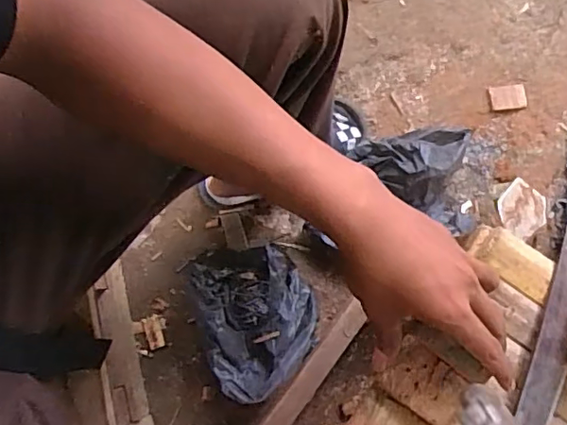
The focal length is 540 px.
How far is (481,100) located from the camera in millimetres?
912

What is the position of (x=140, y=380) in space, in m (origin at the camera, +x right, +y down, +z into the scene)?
(-0.214, 0.251, 0.825)

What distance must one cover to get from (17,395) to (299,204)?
291mm

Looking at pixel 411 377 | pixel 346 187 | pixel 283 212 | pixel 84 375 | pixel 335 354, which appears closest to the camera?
pixel 346 187

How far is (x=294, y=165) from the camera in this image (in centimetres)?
34.2

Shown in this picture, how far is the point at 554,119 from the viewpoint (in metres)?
0.905

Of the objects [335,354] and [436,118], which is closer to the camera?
[335,354]

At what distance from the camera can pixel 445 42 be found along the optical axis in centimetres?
93.7

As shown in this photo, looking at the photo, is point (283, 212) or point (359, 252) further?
point (283, 212)

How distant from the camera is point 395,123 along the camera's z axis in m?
0.917

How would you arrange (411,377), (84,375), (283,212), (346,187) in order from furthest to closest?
(283,212), (84,375), (411,377), (346,187)

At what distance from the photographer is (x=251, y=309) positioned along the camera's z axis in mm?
849

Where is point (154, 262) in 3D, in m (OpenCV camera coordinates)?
(-0.207, 0.079, 0.877)

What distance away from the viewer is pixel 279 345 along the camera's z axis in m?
0.776

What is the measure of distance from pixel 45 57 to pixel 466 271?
0.301 m

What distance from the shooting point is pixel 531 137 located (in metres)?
0.904

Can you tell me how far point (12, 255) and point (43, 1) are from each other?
8.44 inches

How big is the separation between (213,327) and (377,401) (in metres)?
0.360

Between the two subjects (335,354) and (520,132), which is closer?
(335,354)

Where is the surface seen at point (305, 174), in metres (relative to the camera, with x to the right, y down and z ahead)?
(0.014, -0.024, 0.343)

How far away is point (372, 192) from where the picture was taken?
1.173 ft

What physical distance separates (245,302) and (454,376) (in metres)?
0.470

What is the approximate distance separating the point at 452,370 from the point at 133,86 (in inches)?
12.19
